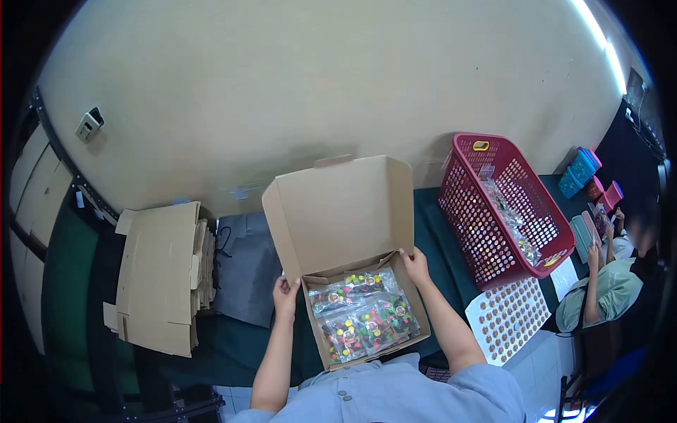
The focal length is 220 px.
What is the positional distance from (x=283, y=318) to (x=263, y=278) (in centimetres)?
23.4

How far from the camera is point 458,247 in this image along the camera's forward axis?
2.469 ft

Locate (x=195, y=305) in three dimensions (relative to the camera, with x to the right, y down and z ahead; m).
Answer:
(-0.416, 0.256, 0.467)

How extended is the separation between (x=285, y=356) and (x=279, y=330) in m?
0.067

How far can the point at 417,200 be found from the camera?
85.7 centimetres

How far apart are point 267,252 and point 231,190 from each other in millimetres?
259

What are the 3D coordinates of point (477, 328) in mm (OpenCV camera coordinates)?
(474, 398, 569)

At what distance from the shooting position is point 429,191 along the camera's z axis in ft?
2.828

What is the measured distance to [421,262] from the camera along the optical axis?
0.559 meters

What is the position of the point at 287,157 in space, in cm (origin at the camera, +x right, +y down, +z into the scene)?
(-18.6, -19.5, 69.7)

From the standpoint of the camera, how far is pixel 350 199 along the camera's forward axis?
581 mm

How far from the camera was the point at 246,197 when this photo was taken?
2.413 ft

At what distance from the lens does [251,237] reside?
2.440 ft

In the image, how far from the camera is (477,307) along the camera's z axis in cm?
61.7

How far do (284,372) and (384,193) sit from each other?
0.529 meters

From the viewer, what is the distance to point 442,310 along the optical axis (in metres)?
0.449

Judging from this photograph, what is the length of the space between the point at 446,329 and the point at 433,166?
0.614 metres

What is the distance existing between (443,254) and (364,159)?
18.96 inches
